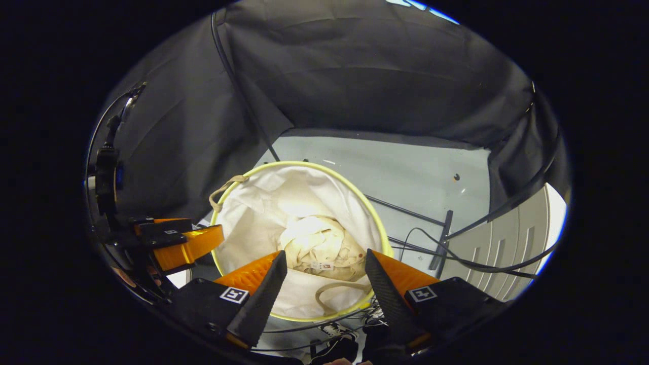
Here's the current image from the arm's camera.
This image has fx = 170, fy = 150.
Q: In this picture, how far from the camera is pixel (223,88) in millimeters?
A: 605 mm.
Q: how far away is pixel (428,183) from the camera in this shot
[millimeters]
A: 706 mm.
Q: Tell me the depth offset from pixel (329,176) to pixel (391,176). [millimeters]
A: 456 mm.
Q: does pixel (318,127) sit closer to the lens than pixel (345,168) does
Return a boolean.
A: False
